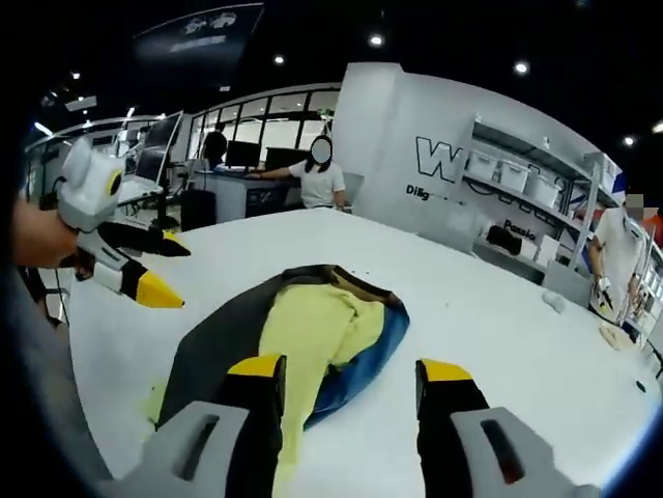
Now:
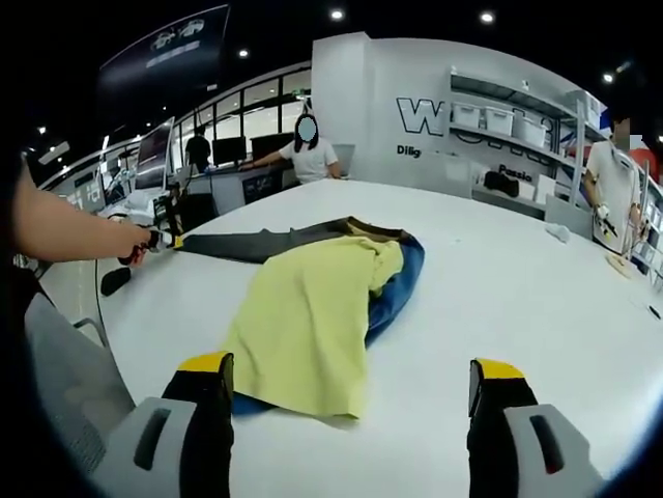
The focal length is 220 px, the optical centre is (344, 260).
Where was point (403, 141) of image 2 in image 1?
[414, 181]
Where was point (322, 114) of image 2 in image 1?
[340, 139]
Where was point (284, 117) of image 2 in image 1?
[304, 134]
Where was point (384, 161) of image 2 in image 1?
[391, 198]
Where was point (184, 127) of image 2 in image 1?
[208, 119]
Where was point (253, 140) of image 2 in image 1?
[269, 149]
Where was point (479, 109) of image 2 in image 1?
[495, 161]
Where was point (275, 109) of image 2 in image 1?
[297, 123]
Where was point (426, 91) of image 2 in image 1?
[446, 135]
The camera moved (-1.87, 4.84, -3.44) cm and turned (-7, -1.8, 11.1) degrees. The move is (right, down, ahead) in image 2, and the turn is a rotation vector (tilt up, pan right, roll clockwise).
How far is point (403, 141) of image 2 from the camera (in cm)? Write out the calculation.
Match in image 1: (414, 181)
Lens distortion: too large to triangulate
Depth by eye ~ 229.9 cm
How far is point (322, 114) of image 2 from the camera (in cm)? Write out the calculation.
Match in image 1: (340, 139)
Lens distortion: too large to triangulate
Depth by eye ~ 228.1 cm
